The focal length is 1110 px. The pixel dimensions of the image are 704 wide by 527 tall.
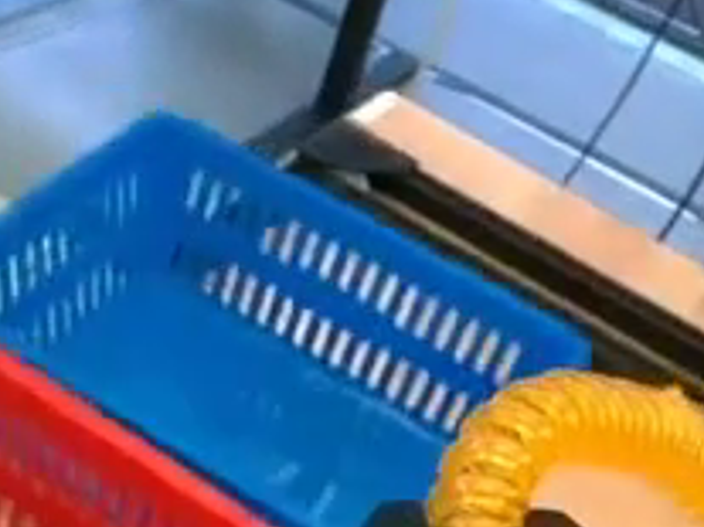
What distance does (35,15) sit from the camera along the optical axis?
1887 millimetres

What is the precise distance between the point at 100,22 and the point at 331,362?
1693mm

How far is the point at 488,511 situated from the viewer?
0.098 meters

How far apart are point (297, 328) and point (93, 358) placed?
0.063m

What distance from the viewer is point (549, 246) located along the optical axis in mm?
686

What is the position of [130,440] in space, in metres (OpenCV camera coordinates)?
(-0.049, 0.040, 0.243)

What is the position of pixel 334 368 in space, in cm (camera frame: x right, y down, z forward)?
(-0.5, 3.4, 34.7)

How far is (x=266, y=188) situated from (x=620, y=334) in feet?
1.244

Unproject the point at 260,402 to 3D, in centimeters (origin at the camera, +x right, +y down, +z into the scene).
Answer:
(-2.8, 4.3, 33.2)

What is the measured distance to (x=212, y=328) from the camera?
0.347 meters

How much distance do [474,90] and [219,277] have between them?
1760mm

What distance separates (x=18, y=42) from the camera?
1.813 metres

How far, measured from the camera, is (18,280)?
304 mm

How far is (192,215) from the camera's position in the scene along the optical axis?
1.126 ft

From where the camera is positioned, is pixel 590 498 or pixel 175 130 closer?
pixel 175 130

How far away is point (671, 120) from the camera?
87.07 inches

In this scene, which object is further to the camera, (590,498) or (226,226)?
(590,498)

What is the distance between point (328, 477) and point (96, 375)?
0.243 feet

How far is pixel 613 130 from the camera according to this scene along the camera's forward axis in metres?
2.109

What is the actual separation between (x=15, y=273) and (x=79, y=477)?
0.245 feet
